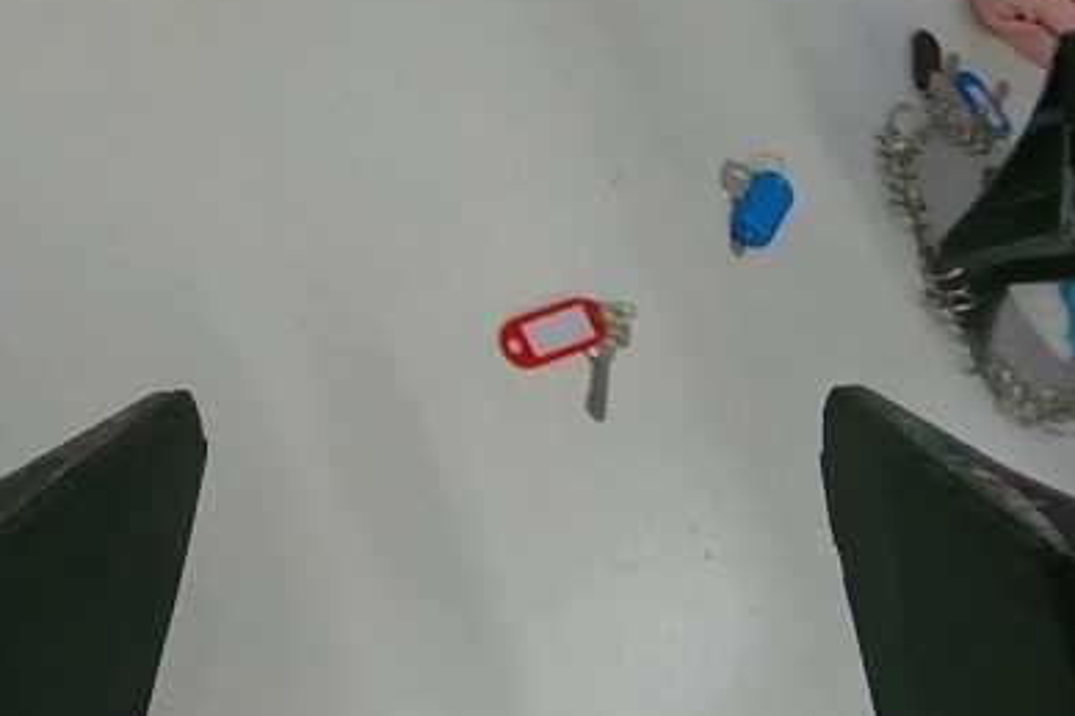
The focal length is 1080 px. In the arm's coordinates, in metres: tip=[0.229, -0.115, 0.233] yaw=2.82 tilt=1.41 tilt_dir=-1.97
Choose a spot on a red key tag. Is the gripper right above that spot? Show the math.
Red key tag: pixel (565, 330)
Spot straight below the gripper: (213, 661)
Gap right in the image ≈ 0.123 m
Gap up in the image ≈ 0.135 m
Image right, in the arm's axes = (cos(yaw), sin(yaw)) = (cos(2.82), sin(2.82)) = (-0.949, 0.316)
Image up, in the arm's axes = (-sin(yaw), cos(yaw)) = (-0.316, -0.949)
Move = gap right * image right + gap up * image up = 0.123 * (-0.949, 0.316) + 0.135 * (-0.316, -0.949) = (-0.159, -0.089) m
Target = tip + move = (0.229, -0.115) + (-0.159, -0.089) = (0.070, -0.204) m
Length of the move = sqrt((-0.159)^2 + (-0.089)^2) = 0.182 m
Lined up (within 0.02 m)? 0.182 >= 0.02, so no
